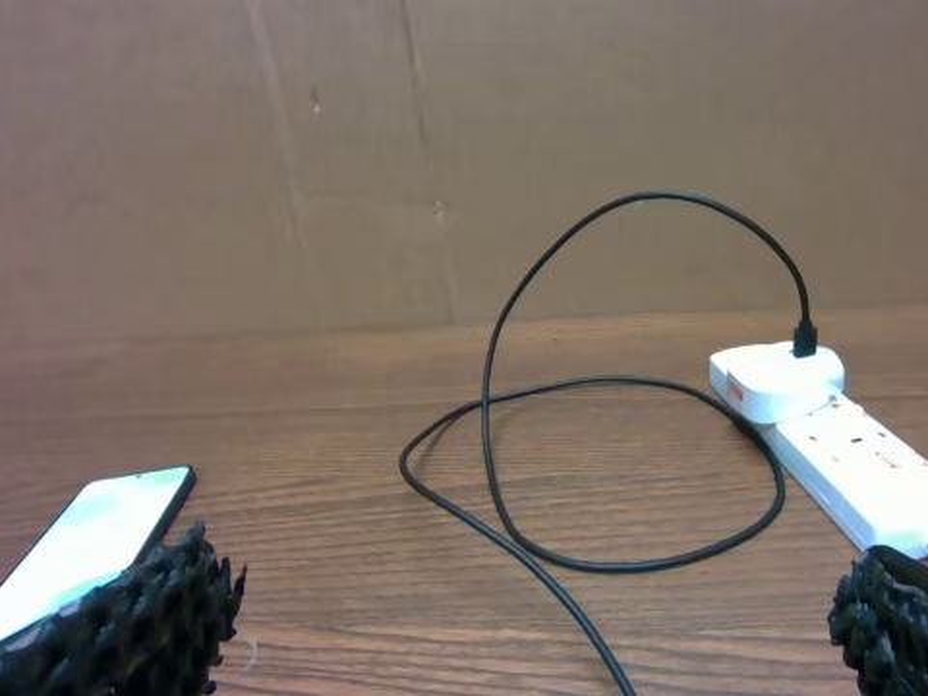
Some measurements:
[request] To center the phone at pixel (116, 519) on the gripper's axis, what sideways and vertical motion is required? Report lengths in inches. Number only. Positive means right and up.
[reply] [-11.0, -7.6]
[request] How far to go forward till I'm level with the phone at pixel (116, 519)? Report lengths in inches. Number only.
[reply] 9.5
